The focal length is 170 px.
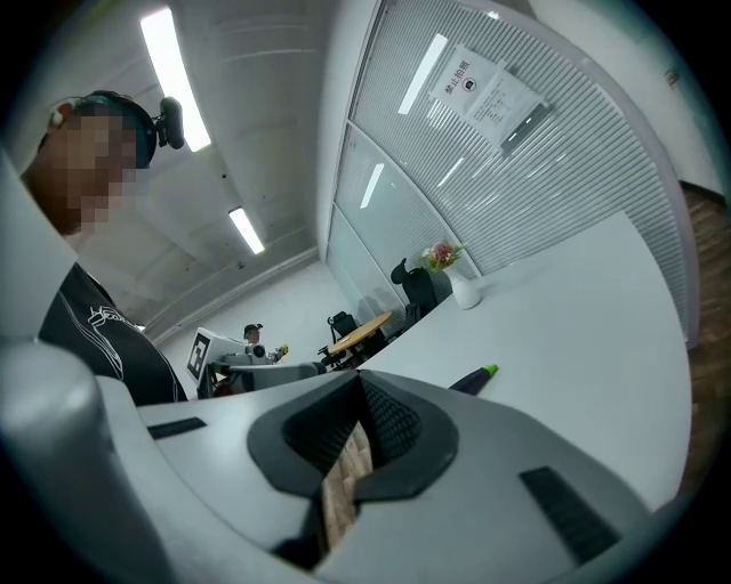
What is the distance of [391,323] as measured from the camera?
8.768ft

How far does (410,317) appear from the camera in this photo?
1.46 m

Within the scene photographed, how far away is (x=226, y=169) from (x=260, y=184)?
0.69 meters

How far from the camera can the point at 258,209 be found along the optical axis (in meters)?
3.07

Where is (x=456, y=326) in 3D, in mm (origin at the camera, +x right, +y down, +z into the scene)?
(360, 152, 620)

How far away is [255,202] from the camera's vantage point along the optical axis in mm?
2887

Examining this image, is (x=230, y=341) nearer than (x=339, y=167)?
Yes

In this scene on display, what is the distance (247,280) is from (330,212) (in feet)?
10.00

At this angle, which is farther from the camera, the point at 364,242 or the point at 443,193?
the point at 364,242

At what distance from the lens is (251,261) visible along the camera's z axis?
4.03 metres

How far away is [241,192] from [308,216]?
1457 millimetres

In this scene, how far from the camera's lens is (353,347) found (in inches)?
88.42

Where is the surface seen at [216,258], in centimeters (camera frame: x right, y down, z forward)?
(-360.5, -72.8, 342.6)

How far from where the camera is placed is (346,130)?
4.255 ft

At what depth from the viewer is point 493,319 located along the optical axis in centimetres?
47.0

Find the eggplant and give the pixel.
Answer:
(474, 379)

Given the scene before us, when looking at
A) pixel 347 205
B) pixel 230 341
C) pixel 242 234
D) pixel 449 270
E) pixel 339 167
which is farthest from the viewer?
pixel 242 234

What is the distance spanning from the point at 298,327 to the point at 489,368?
418.8 centimetres
